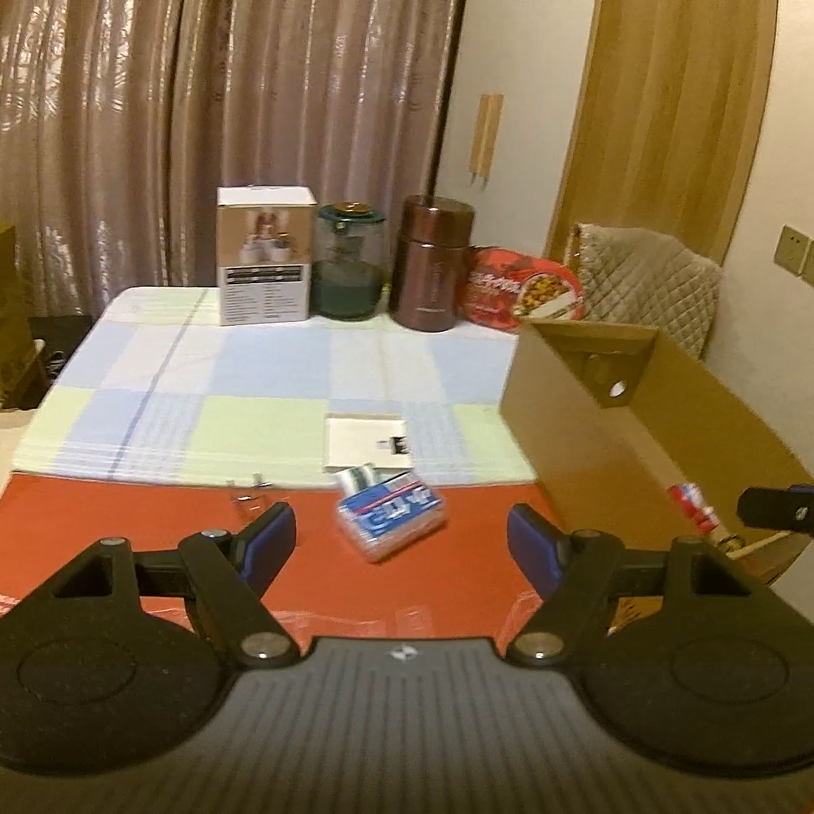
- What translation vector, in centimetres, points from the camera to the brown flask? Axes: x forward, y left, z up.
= (63.4, -4.3, 23.1)
